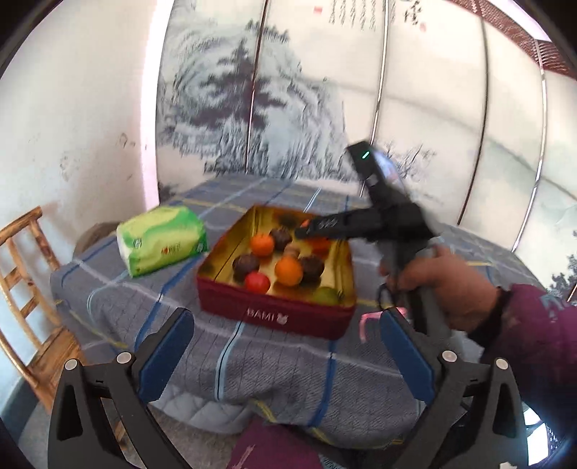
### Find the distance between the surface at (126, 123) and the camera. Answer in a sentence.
Relative to the camera, the surface at (126, 123) sits at a depth of 71.5 centimetres.

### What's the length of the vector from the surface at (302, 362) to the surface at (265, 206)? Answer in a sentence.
The distance of the surface at (302, 362) from the surface at (265, 206) is about 29.9 centimetres.

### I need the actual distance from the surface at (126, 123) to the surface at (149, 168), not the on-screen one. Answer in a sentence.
The 3D distance between the surface at (126, 123) and the surface at (149, 168) comes to 28.8 centimetres.

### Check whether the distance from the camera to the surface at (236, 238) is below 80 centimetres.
Yes

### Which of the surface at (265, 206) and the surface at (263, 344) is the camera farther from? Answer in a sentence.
Ranking the surface at (265, 206) and the surface at (263, 344) by depth, the farther comes out as the surface at (265, 206).

